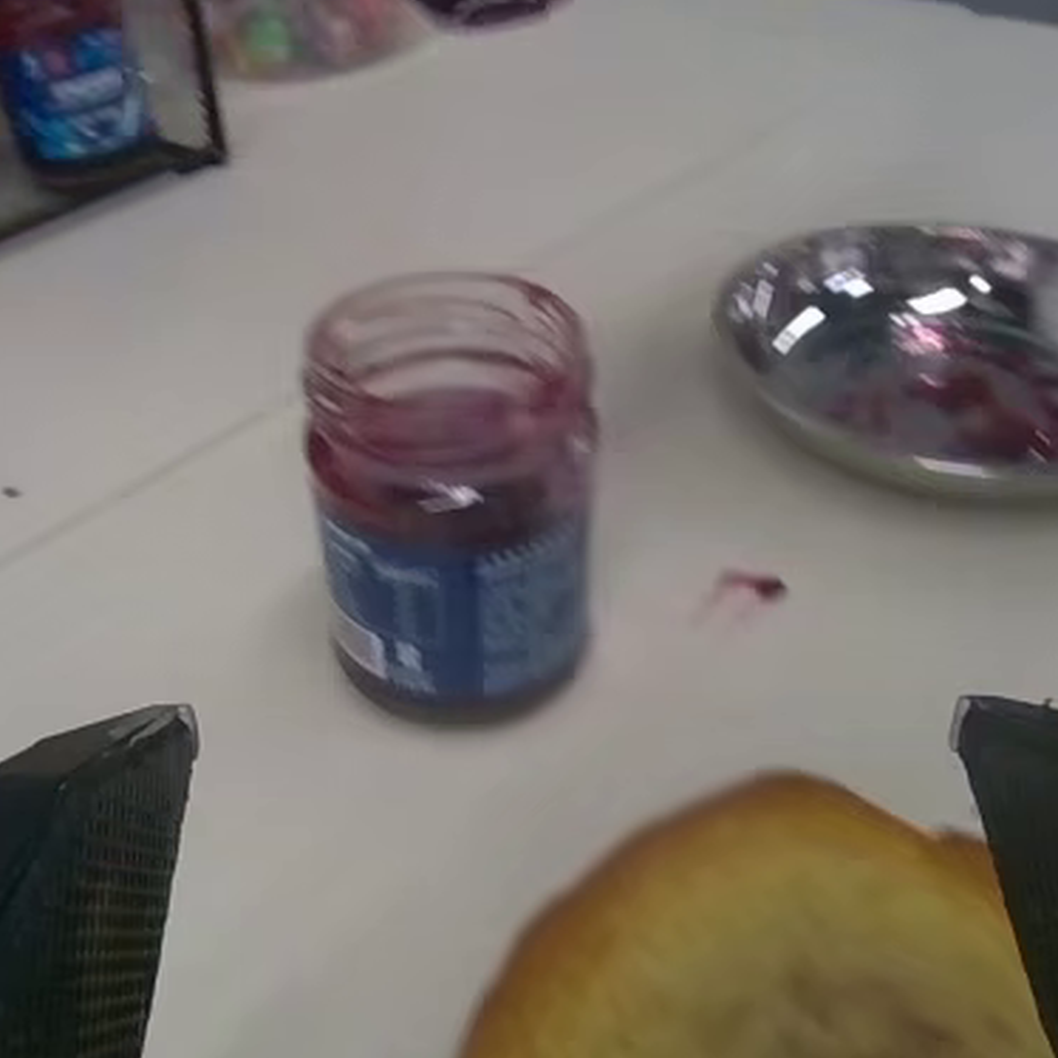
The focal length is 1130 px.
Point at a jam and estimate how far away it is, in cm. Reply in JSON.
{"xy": [442, 640], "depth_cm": 22.0}
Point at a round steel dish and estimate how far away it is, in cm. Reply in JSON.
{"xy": [957, 363], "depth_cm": 33.8}
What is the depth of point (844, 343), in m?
0.344
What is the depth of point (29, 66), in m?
0.421
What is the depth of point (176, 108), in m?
0.489
